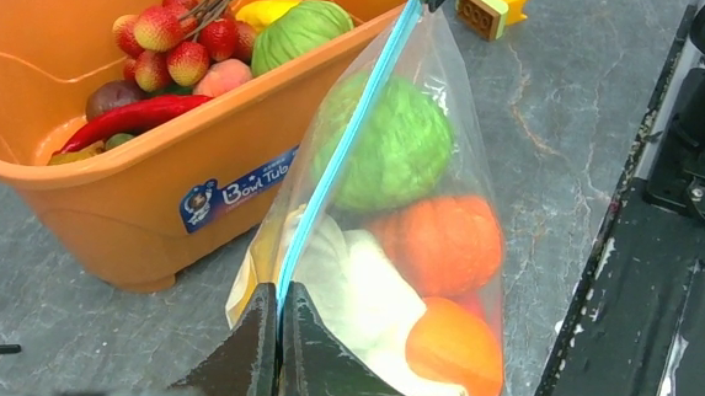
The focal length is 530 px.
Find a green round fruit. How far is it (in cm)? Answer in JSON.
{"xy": [316, 21], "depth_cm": 43.7}
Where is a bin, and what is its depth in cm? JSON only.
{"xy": [147, 205], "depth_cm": 34.7}
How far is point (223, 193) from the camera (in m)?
0.385
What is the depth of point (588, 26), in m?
0.611
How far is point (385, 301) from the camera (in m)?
0.219
